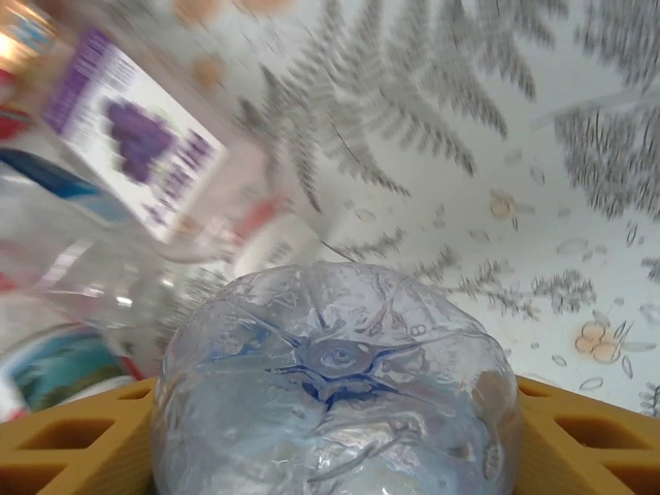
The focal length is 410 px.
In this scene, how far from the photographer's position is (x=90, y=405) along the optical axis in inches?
2.96

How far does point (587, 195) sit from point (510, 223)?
30 millimetres

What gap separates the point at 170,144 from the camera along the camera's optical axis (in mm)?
173

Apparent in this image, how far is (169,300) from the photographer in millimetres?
229

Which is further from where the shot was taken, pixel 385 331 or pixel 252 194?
pixel 252 194

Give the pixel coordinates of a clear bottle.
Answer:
(335, 387)

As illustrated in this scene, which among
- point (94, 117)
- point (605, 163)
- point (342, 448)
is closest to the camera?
point (342, 448)

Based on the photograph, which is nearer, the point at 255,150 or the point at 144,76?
the point at 144,76

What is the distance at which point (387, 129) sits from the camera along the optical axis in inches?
7.25

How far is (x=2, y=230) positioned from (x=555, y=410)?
0.291 meters

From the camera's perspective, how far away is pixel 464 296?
17.9 cm

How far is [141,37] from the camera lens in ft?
0.731

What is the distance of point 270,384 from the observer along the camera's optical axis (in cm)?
7.2

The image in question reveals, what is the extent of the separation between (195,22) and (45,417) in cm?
20.5

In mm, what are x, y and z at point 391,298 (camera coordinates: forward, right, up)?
(88, 13, -11)

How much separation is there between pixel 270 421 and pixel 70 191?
18.7 cm

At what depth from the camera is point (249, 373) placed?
0.075m

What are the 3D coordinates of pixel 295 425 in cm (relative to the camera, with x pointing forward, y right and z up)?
(6.5, -0.6, -2.9)
